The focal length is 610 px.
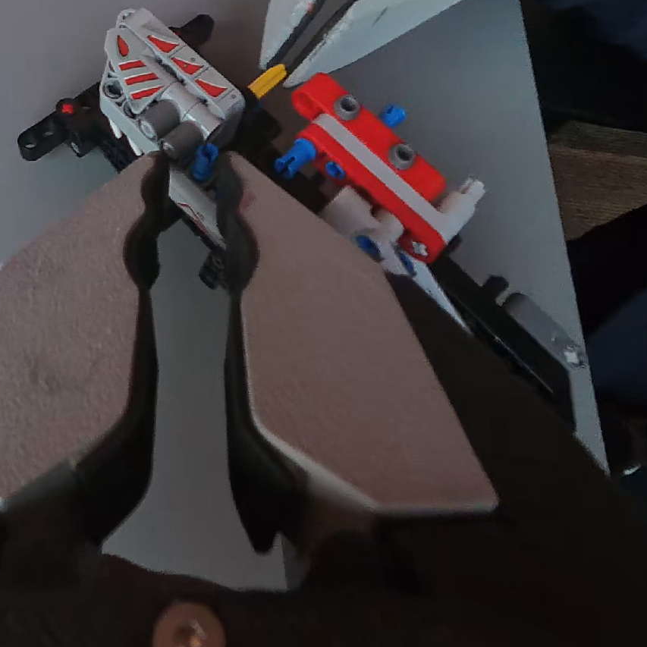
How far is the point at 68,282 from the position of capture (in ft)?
0.29

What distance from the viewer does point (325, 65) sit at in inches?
6.54

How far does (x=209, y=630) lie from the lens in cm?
5.6

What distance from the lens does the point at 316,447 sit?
2.93 inches

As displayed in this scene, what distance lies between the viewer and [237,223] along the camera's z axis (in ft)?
0.34

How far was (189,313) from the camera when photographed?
0.20m

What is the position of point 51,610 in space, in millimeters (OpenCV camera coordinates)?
(-24, 24, 53)

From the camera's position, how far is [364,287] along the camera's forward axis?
0.10 metres

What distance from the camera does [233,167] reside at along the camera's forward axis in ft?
0.39

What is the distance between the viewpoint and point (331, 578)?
0.06m
